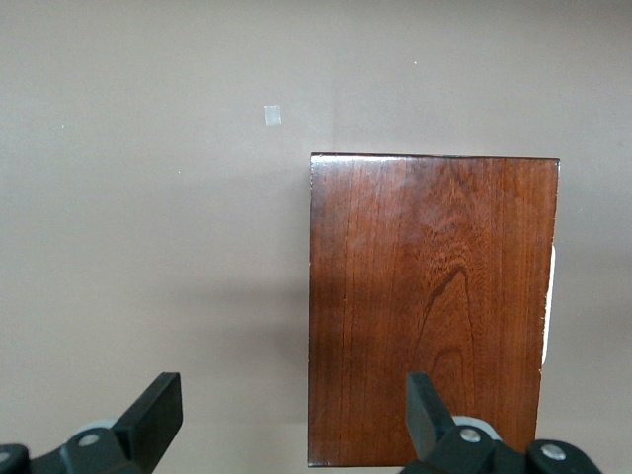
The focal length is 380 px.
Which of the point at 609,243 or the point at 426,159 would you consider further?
the point at 609,243

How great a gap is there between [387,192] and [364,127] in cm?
23.3

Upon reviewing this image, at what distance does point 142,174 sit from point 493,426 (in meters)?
0.58

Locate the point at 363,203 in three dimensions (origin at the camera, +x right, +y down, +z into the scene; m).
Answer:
(0.045, -0.038, 0.389)

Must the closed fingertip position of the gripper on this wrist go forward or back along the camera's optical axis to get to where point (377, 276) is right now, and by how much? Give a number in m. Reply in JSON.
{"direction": "forward", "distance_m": 0.234}

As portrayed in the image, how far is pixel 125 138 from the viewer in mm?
577

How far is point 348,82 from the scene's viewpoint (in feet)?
1.89

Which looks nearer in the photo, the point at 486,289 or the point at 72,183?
the point at 486,289

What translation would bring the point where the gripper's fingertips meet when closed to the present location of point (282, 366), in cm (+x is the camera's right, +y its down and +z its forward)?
(-4.9, 14.2, 45.9)

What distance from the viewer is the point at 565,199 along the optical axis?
0.61m

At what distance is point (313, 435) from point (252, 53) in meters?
0.52

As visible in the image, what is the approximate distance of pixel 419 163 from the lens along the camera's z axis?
387mm

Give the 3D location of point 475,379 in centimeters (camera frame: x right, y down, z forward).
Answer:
(17.1, 15.1, 41.5)

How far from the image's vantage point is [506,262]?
1.315ft

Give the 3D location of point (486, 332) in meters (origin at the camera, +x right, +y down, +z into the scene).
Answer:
(0.180, 0.098, 0.409)

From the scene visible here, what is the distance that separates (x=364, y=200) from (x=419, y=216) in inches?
2.30

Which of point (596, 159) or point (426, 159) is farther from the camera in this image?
point (596, 159)

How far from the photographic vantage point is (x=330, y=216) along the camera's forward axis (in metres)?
0.39

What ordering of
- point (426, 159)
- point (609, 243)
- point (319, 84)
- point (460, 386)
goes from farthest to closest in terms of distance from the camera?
point (609, 243) → point (319, 84) → point (460, 386) → point (426, 159)

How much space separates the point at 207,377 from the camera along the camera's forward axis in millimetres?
622

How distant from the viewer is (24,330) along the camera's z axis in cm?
60.5

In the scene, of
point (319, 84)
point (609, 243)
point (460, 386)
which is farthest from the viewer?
point (609, 243)

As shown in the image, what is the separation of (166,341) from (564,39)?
779 mm

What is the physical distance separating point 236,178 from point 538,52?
19.76 inches

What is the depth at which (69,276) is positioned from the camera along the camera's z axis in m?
0.60

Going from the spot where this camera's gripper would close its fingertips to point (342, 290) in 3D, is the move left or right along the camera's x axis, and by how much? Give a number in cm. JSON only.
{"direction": "right", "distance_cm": 3.4}

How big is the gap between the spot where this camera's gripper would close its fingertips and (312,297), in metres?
0.23
